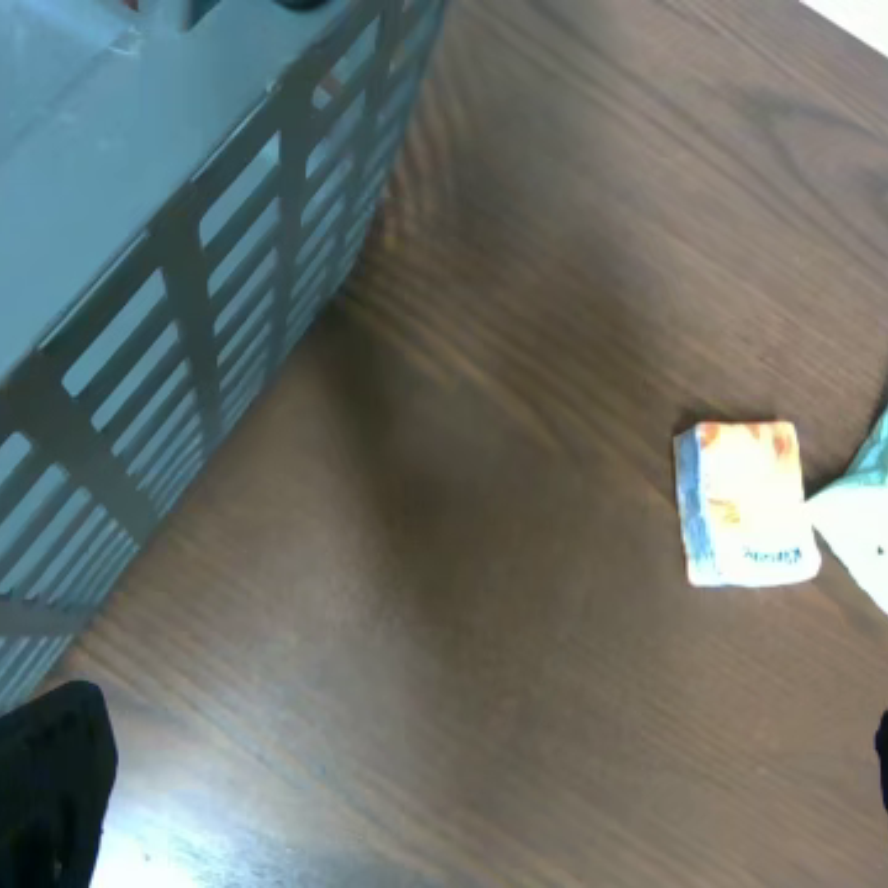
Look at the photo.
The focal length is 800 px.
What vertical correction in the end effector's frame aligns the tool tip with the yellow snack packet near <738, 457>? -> 9.5 centimeters down
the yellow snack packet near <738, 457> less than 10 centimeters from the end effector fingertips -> No
